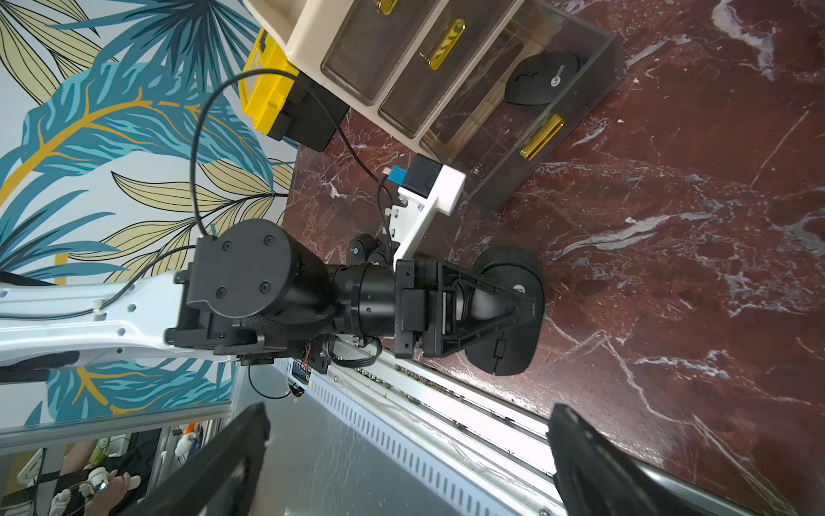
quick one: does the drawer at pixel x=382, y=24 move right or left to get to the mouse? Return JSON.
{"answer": "right"}

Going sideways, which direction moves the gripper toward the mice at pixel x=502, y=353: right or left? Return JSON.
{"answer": "right"}

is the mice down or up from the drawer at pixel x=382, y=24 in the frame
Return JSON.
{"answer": "down"}

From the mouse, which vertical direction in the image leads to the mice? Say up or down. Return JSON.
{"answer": "down"}

